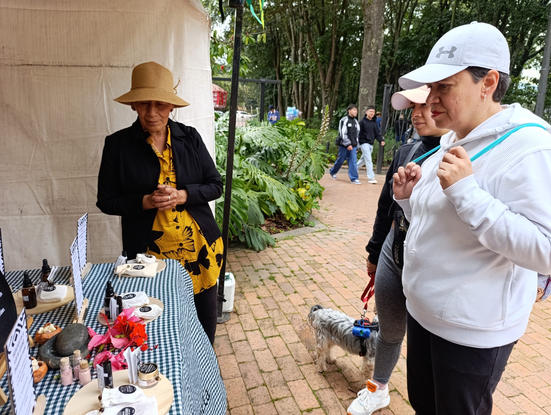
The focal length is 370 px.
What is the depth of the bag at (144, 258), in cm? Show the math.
Endpoints: (136, 258), (156, 258)
Actual size ≈ 7.2 cm
Size in the image = 156 - 136 = 20 px
Distance = focal length · actual size / size in the image = 370 · 7.2 / 20 = 133.2 cm
